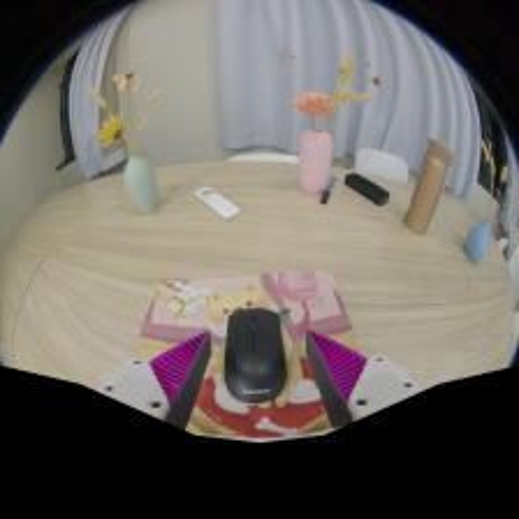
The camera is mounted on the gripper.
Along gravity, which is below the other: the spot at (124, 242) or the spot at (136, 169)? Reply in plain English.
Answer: The spot at (124, 242) is lower.
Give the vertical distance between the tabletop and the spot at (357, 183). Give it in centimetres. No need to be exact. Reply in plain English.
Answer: It's 3 cm up.
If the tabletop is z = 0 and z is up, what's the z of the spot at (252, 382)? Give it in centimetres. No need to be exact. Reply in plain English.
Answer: Its height is 3 cm.
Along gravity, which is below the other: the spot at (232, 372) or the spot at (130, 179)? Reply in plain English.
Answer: The spot at (232, 372) is lower.
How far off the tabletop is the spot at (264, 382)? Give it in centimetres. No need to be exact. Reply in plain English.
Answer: Its height is 3 cm.
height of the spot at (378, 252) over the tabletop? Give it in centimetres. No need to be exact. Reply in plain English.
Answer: It's 0 cm up.
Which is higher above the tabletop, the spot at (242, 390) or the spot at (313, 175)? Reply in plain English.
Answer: It's the spot at (313, 175).
